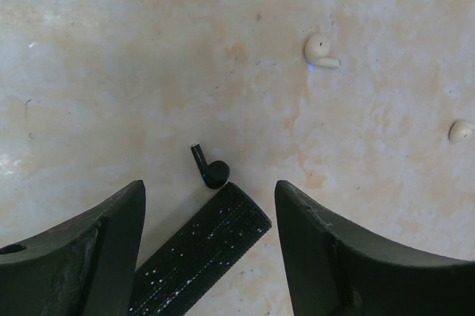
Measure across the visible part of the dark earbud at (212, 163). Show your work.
Physical size ≈ 1.6 cm
Endpoints: (198, 169), (220, 160)
Size in pixels = sqrt((220 - 198)^2 + (169 - 160)^2) = 24 px
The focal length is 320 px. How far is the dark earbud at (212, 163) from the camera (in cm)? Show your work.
Distance = focal length * physical size / size in pixels = 320 * 1.6 / 24 = 21.3 cm
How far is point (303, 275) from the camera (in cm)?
10.2
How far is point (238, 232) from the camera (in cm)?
18.6
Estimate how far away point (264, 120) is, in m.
0.213
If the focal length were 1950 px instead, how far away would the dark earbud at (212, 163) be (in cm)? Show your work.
Distance = focal length * physical size / size in pixels = 1950 * 1.6 / 24 = 130.0 cm
